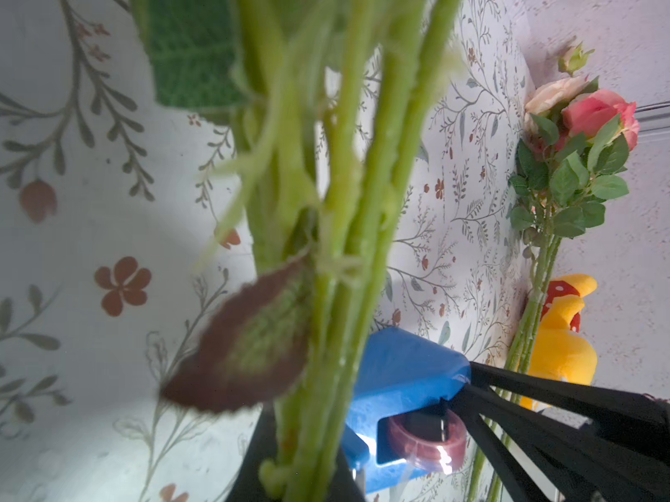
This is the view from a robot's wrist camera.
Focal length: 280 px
Pick the farther one: the spot at pixel column 478, row 126 or the spot at pixel column 43, row 461. Use a full sentence.
Between the spot at pixel column 43, row 461 and the spot at pixel column 478, row 126, the one that lies farther from the camera is the spot at pixel column 478, row 126.

How much farther into the scene does the spot at pixel column 492, row 338 lie than the spot at pixel column 119, row 311? Use millimetres. No need to be exact. Use a full sentence.
The spot at pixel column 492, row 338 is farther from the camera than the spot at pixel column 119, row 311 by 308 millimeters.

Estimate the distance from the camera to the spot at pixel column 78, row 316. Use millimetres. No need to be exact. Use a full sentence.
Seen from the camera, the spot at pixel column 78, row 316 lies at a depth of 72 millimeters.

Tell me which of the spot at pixel column 499, row 330 and the spot at pixel column 23, row 444 sits nearer to the lens. Use a full sentence.
Of the spot at pixel column 499, row 330 and the spot at pixel column 23, row 444, the shallower in depth is the spot at pixel column 23, row 444.

Estimate the distance that separates the spot at pixel column 499, row 330 and the spot at pixel column 478, row 126. Use millimetres. No need to be exact. Use a full sentence.
The segment joining the spot at pixel column 499, row 330 and the spot at pixel column 478, row 126 has a length of 255 millimeters.

Say how far the spot at pixel column 492, row 338 is from the spot at pixel column 78, row 316. Use millimetres. No need to be exact. Use a full sentence.
The 3D distance between the spot at pixel column 492, row 338 and the spot at pixel column 78, row 316 comes to 425 millimeters.

